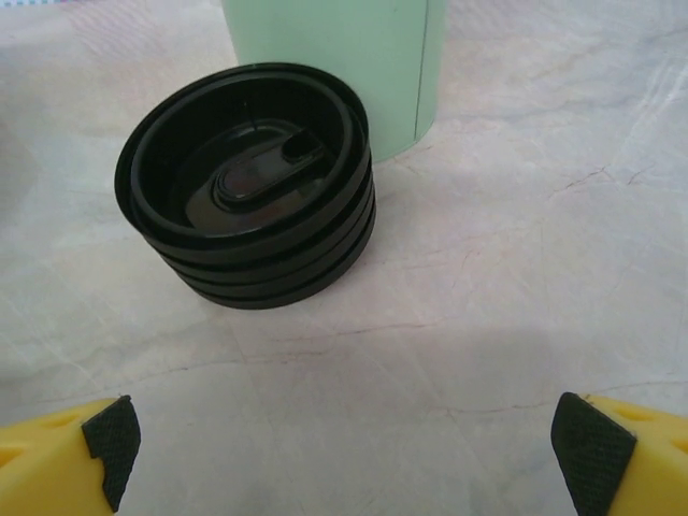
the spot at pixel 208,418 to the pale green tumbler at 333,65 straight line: 14.7 cm
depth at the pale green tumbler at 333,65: 17.5 cm
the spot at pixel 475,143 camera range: 22.0 cm
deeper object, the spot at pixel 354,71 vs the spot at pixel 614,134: the spot at pixel 614,134
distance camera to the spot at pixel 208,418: 14.9 cm
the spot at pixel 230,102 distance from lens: 16.9 cm
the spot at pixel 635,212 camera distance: 18.6 cm
